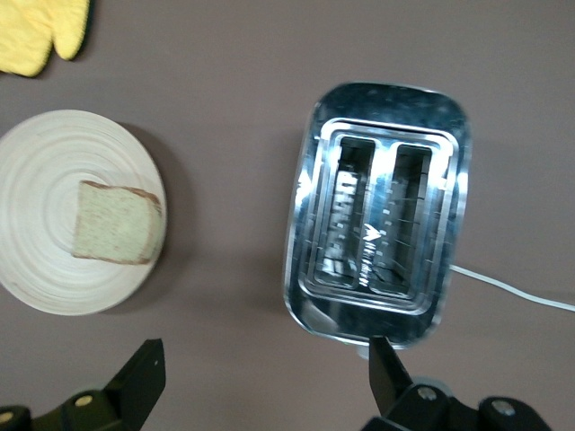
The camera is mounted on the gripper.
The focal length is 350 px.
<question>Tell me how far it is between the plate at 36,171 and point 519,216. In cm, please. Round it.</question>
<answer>72 cm</answer>
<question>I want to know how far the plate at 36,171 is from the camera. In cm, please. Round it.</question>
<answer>53 cm</answer>
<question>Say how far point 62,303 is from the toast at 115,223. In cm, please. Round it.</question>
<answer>16 cm</answer>
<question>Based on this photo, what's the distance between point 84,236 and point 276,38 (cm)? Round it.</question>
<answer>41 cm</answer>
